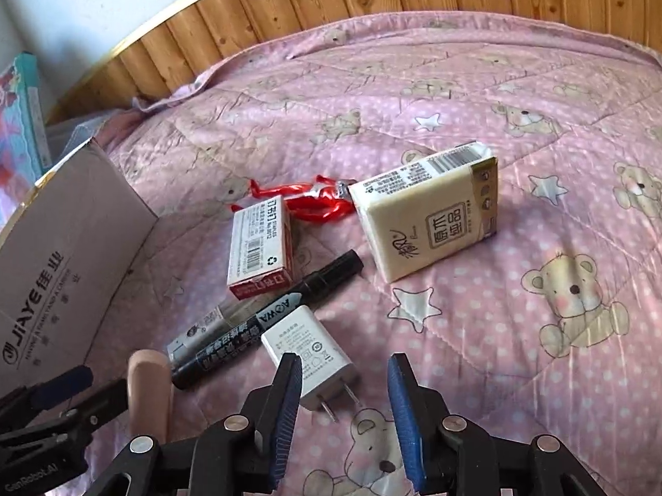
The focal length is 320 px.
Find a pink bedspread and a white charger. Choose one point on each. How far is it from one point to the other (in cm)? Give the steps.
Pink bedspread: at (603, 323), depth: about 12.2 cm
White charger: at (329, 372), depth: about 13.5 cm
Gap in the image plane: about 14.0 cm
Depth gap = 13.5 - 12.2 = 1.3 cm
Straight-line distance = sqrt(gap in the image plane^2 + depth gap^2) = sqrt(14.0^2 + 1.3^2) = 14.1 cm
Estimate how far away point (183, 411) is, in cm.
16.4
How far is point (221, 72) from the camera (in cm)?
50.6
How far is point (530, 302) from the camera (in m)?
0.142
